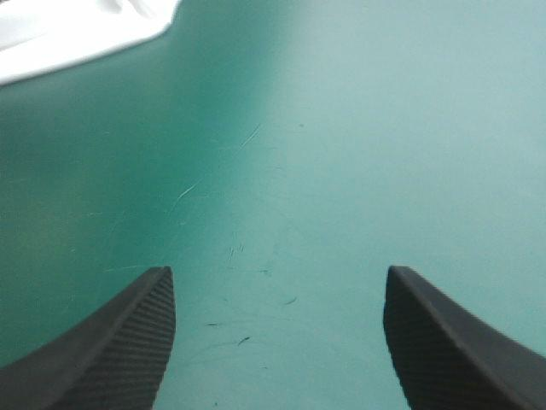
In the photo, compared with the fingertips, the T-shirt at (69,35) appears higher.
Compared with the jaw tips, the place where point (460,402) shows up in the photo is lower.
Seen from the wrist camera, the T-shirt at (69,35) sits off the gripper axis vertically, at 6cm up.
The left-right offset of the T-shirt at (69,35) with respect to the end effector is 19cm to the left.
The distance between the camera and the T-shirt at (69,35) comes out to 39cm.
